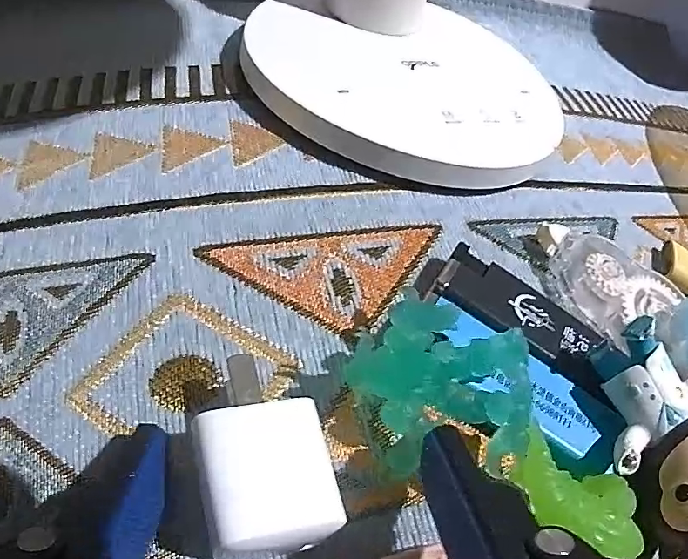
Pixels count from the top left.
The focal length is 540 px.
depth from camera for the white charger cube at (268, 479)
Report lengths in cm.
Roughly 9.8 centimeters from the viewpoint.

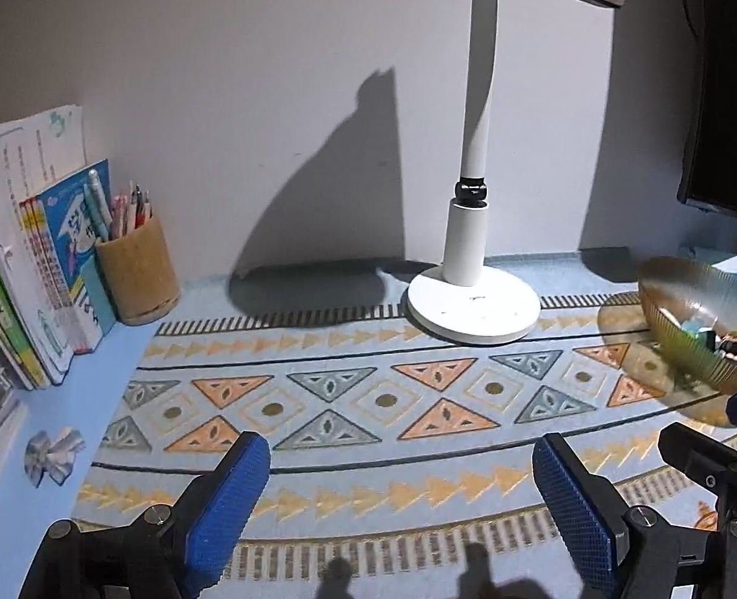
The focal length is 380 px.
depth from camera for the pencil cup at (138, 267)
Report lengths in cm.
Roughly 41.2 centimeters from the viewpoint.

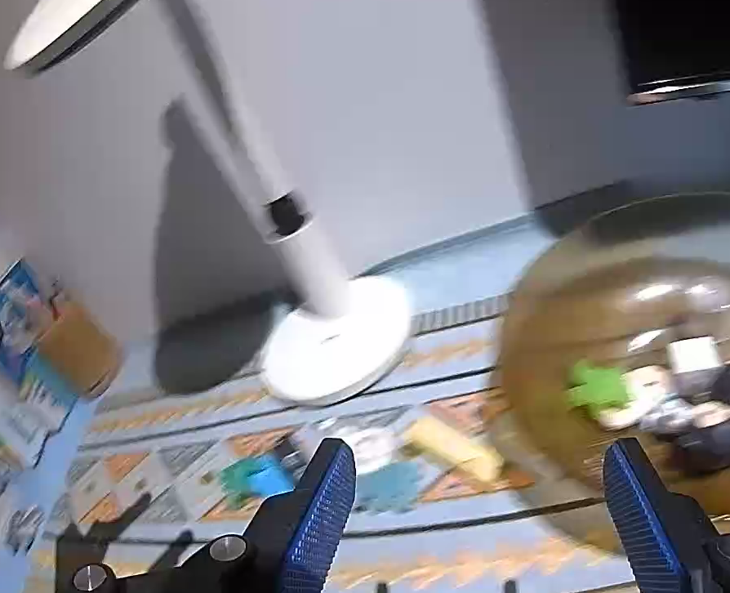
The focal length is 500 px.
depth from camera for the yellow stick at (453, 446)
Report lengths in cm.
Roughly 33.3 centimeters from the viewpoint.

